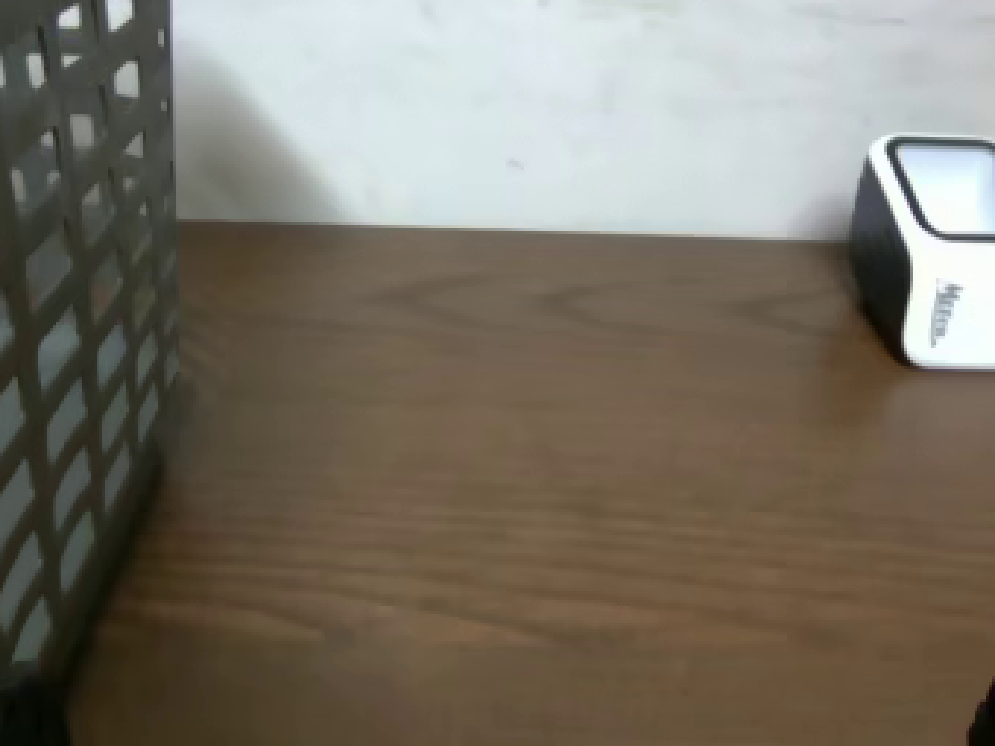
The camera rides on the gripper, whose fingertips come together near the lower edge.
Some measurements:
How far does the white barcode scanner sit to either side of the jaws? [cm] A rough figure will do. -> About 22 cm right.
Distance from the jaw tips to the white barcode scanner along the approach axis? [cm] A rough figure will do. -> Roughly 38 cm.
